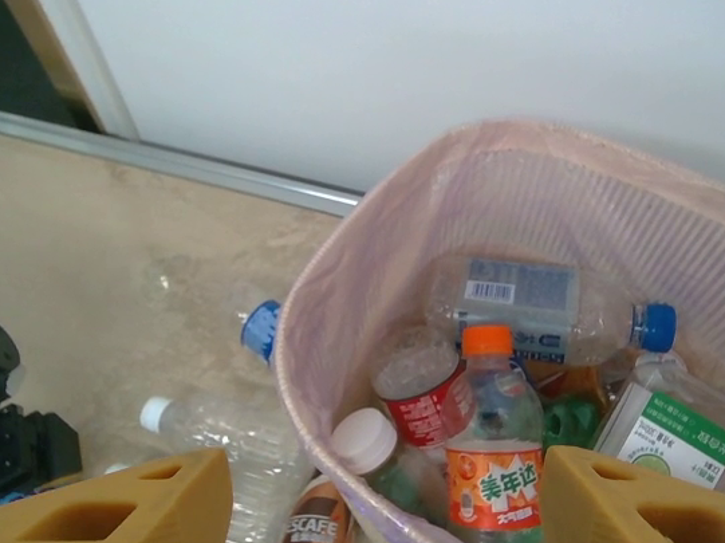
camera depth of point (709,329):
0.330 meters
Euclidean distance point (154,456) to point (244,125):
0.462 meters
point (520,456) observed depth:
0.285 meters
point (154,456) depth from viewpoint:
0.504 meters
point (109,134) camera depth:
0.876 meters
